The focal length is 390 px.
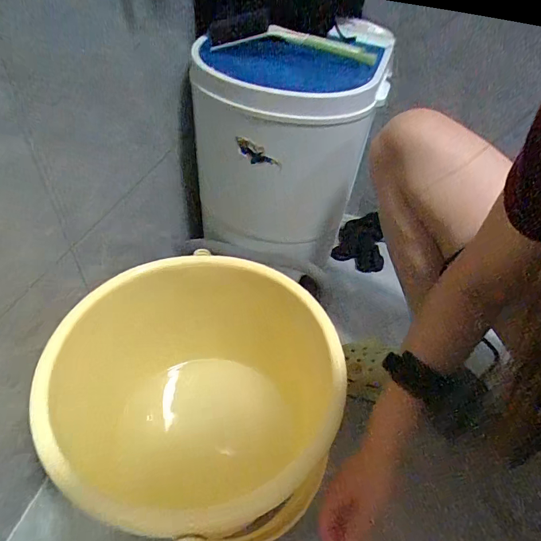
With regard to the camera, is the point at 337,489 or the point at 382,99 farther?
the point at 382,99

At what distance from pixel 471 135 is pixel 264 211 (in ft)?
1.106

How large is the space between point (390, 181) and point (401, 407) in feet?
0.994

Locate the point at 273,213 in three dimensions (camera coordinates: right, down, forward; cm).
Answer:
(0.5, -10.1, 69.1)

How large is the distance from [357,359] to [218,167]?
1.303 feet

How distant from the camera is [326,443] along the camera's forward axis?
1.164 ft

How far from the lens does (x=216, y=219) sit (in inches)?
28.39

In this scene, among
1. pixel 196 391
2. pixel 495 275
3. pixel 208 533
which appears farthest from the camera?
pixel 196 391

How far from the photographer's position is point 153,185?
618 millimetres

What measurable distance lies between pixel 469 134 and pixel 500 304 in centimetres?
26.6

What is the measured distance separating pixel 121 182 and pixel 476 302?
48.7 cm

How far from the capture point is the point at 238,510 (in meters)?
0.317

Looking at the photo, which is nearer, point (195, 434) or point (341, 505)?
point (341, 505)

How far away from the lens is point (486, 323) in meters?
0.414

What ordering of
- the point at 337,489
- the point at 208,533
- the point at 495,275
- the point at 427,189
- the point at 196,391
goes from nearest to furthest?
the point at 208,533 → the point at 495,275 → the point at 337,489 → the point at 427,189 → the point at 196,391

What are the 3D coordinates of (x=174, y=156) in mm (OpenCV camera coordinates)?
(-145, -173, 587)

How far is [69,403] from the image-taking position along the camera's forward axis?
526 millimetres

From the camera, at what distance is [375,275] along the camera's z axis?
3.041ft

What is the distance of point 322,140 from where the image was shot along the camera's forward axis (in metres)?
0.577

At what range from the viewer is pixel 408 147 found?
1.745 ft

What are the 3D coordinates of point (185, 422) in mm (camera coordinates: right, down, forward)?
(-141, 254, 650)

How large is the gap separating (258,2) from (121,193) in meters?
0.333

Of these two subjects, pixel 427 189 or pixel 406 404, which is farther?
pixel 427 189
